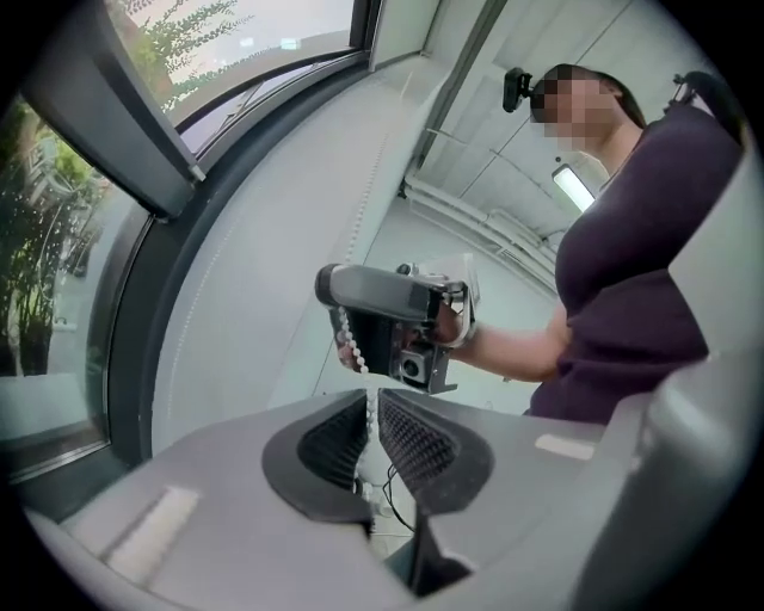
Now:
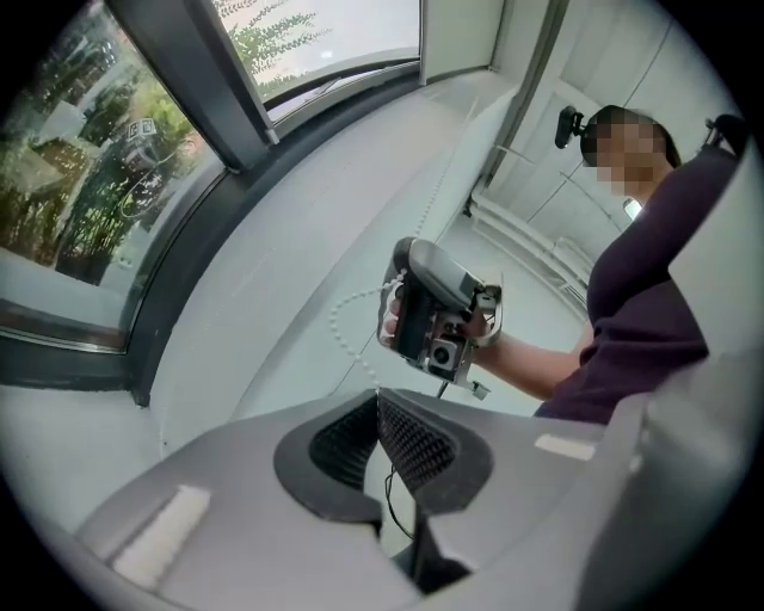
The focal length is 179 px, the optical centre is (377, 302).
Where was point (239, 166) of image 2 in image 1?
[166, 215]
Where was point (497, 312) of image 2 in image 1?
moved
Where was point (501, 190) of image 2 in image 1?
[433, 171]
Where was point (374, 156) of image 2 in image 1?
[314, 181]
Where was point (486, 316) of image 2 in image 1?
moved
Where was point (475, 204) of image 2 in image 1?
[409, 186]
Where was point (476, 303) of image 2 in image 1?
moved
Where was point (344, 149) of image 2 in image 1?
[280, 174]
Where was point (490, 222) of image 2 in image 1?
[424, 202]
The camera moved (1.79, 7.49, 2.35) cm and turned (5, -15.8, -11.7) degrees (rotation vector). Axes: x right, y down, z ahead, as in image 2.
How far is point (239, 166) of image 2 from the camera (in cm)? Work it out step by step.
Match in image 1: (166, 215)
Lens distortion: too large to triangulate
Estimated depth ≈ 25.3 cm
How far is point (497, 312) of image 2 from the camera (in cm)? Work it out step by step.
Match in image 1: it moved, so can't triangulate
Estimated depth ≈ 16.8 cm
